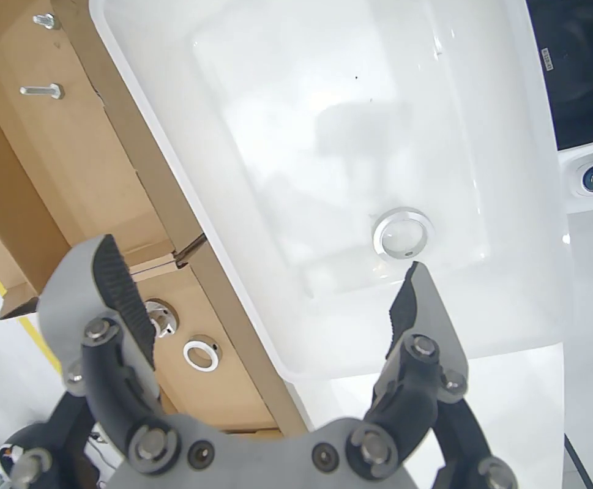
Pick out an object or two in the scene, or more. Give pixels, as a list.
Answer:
- clear tray (309,78)
- metal ring (380,237)

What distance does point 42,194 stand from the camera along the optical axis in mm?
319

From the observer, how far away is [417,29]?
21.2cm

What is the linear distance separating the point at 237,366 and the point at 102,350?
1.083 ft

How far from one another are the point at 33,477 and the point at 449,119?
28.7 centimetres

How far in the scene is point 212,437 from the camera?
58 mm

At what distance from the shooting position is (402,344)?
81 mm

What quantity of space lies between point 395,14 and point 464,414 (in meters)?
0.248

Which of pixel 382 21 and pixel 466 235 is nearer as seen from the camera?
pixel 382 21

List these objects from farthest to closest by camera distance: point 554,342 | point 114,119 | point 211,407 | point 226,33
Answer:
point 211,407 > point 226,33 > point 114,119 > point 554,342

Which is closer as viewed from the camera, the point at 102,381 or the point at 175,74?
the point at 102,381

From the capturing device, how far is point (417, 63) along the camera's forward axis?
8.67 inches

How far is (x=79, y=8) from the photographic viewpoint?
0.197 m

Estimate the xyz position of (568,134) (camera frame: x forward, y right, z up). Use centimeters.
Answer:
(53.1, 47.6, 19.1)

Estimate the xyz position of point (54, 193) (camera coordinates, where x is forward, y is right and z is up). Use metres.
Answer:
(0.316, -0.290, 0.063)

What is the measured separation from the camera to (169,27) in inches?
9.16

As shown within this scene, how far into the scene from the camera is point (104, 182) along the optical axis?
11.76 inches

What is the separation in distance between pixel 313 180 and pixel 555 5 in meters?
0.627
